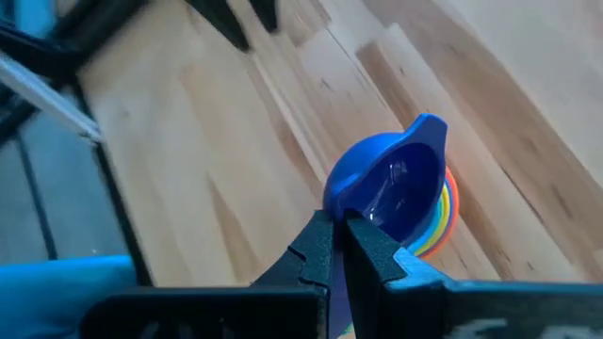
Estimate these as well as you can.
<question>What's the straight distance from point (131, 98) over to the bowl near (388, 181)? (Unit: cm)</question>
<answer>36.9 cm.</answer>
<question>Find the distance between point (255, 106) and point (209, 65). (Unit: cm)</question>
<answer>8.1 cm.</answer>
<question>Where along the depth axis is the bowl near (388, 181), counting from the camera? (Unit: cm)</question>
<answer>13.3 cm.</answer>
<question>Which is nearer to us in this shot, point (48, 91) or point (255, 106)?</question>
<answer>Point (255, 106).</answer>
